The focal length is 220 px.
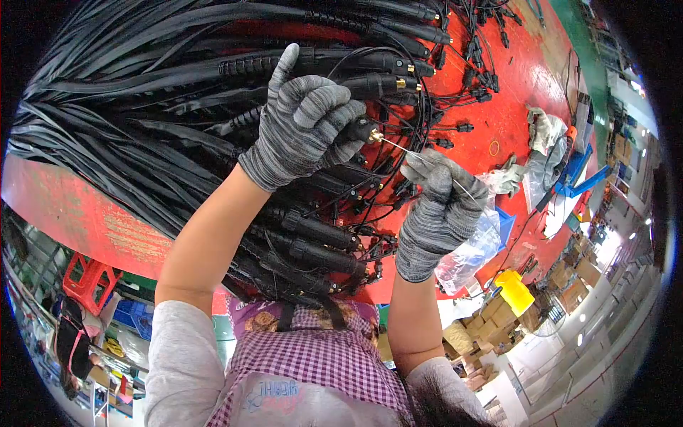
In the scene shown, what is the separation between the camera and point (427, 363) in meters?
0.244

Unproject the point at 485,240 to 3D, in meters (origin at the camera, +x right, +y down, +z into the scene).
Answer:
(0.337, 0.052, 0.408)

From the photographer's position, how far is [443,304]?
1.212 meters

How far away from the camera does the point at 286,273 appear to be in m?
0.306

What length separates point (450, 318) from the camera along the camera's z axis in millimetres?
1230

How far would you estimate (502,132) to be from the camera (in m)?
0.376

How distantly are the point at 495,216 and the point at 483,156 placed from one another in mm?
138

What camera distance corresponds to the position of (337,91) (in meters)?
0.156

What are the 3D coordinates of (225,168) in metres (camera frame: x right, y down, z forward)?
(-0.145, -0.064, 0.257)

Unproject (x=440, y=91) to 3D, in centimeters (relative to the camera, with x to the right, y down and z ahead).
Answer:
(18.3, -22.1, 30.4)

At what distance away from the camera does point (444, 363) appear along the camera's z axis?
0.235 meters

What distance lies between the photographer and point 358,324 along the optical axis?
426 millimetres

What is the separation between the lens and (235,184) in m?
0.217

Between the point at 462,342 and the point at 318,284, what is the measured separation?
309.7 cm
